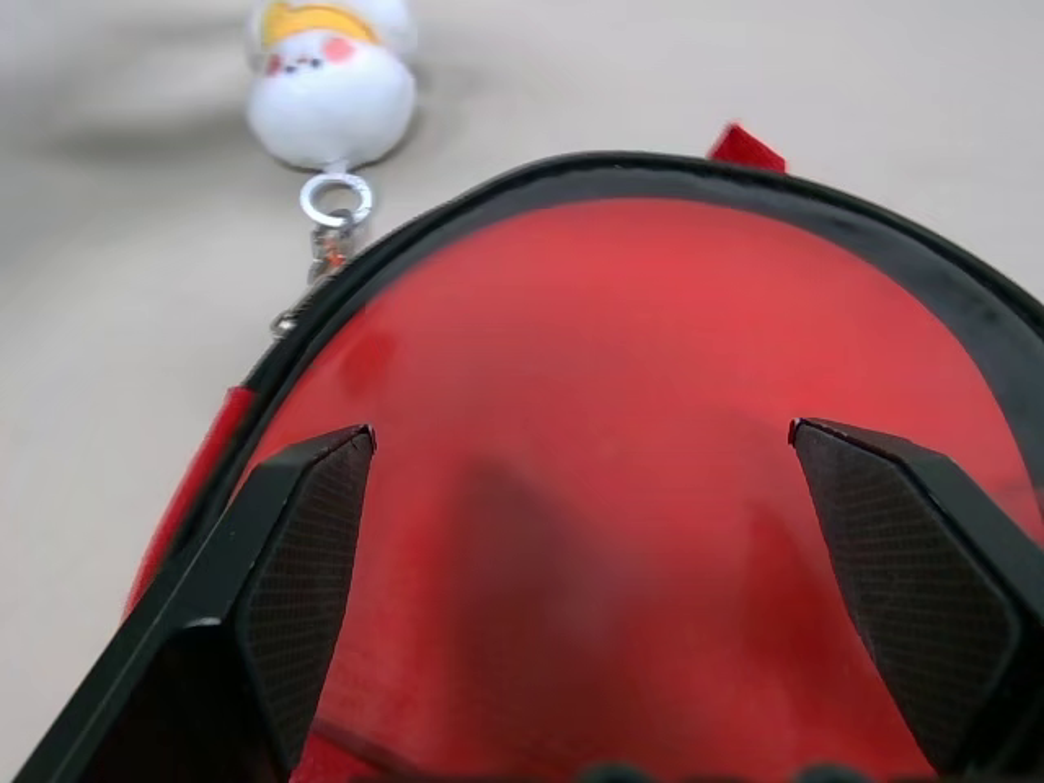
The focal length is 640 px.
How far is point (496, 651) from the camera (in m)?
0.100
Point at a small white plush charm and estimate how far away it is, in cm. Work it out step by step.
Location: (335, 88)
Endpoints: (253, 85), (415, 85)
Size in the image = 415 - 253 = 162 px
Real size ≈ 5.5 cm
Distance = focal length * real size / size in the image = 640 * 5.5 / 162 = 21.7 cm
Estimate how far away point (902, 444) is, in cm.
8.1
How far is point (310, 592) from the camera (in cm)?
7.5
